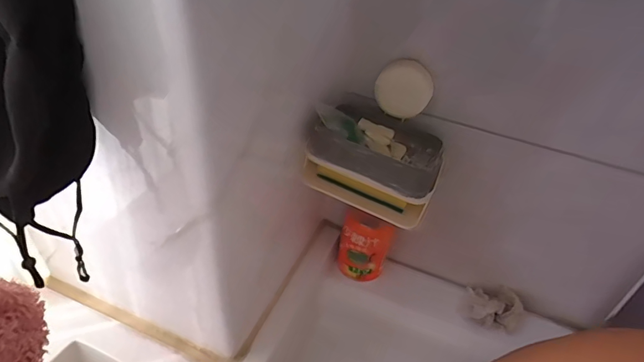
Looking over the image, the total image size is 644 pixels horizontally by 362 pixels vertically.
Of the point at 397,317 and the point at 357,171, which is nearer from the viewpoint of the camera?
the point at 357,171

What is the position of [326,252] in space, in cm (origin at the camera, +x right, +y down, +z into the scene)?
(0.6, 9.4, 57.0)

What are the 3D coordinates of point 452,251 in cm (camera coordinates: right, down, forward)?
(16.1, 8.7, 53.5)

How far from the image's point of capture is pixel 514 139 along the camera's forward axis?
1.375 feet

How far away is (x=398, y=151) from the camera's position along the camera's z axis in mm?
430

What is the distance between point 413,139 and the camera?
1.427 ft

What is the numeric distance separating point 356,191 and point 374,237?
8.7 centimetres

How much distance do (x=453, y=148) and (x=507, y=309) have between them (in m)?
0.21

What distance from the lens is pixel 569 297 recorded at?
0.50 metres

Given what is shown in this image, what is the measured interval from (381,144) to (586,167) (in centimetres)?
19.2

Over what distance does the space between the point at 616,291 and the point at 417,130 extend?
0.29 metres

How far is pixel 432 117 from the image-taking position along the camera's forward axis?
43.7 cm

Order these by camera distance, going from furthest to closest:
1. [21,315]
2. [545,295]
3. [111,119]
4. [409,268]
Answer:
[409,268]
[545,295]
[111,119]
[21,315]

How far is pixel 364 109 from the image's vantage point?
453mm

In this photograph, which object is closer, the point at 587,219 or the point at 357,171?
the point at 357,171

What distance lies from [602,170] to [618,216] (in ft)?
0.20

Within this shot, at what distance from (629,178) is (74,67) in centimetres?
45.7

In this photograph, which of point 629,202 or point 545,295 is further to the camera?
point 545,295

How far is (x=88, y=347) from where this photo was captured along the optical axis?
0.45 metres

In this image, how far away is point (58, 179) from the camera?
0.995ft

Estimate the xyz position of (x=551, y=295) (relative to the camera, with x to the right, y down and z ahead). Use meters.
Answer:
(0.270, 0.135, 0.510)

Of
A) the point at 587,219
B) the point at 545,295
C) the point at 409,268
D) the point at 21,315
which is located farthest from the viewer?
the point at 409,268

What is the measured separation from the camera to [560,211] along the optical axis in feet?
1.48
